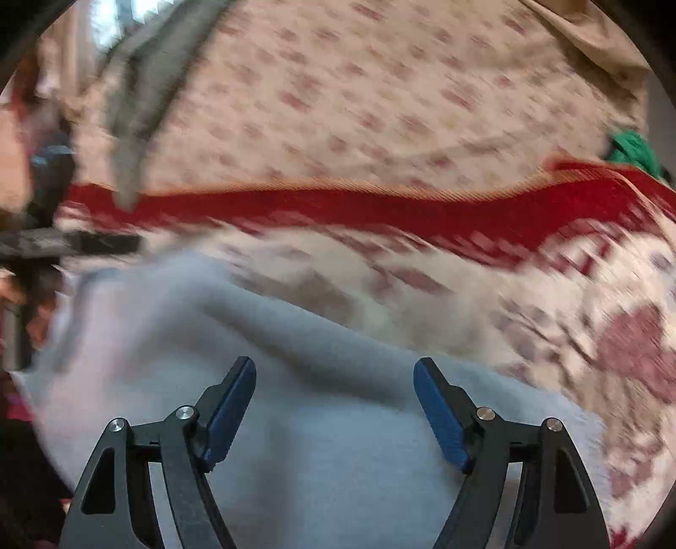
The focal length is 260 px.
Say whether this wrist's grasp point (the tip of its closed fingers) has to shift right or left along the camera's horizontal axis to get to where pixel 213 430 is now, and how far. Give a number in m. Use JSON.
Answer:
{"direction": "left", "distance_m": 0.039}

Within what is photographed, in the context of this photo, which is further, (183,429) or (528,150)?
(528,150)

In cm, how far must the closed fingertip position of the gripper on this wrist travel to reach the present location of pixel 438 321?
10.3

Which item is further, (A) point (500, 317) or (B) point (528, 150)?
(B) point (528, 150)

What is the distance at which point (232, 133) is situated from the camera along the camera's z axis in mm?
363

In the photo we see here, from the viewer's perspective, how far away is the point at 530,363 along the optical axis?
6.22 inches

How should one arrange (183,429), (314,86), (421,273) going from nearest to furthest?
(183,429) < (421,273) < (314,86)

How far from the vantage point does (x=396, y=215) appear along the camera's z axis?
1.060 ft

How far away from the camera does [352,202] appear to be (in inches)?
13.49

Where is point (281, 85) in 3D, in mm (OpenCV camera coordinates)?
(-87, -339, 322)

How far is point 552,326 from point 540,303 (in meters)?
0.031

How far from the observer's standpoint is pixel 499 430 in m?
0.061

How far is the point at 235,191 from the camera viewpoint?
0.394 metres

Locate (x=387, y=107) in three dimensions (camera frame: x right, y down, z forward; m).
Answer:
(0.079, -0.272, 0.309)

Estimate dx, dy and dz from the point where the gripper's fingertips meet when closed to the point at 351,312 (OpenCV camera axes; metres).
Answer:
(0.012, -0.020, 0.071)

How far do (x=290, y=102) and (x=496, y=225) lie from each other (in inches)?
14.18

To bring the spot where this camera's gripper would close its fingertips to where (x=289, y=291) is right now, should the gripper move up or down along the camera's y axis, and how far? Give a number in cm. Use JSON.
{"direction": "up", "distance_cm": 3.6}

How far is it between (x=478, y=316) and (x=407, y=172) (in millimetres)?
237

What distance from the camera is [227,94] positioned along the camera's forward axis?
0.341m

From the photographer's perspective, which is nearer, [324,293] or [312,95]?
[324,293]

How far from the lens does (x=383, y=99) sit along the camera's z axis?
12.06 inches

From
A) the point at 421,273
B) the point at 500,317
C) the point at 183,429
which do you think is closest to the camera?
the point at 183,429

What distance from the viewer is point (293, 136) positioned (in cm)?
34.8

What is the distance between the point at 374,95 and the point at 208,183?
1.048 ft

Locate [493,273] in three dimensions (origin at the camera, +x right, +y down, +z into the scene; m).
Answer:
(0.169, -0.019, 0.238)

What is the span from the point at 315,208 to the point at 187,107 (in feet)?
1.243
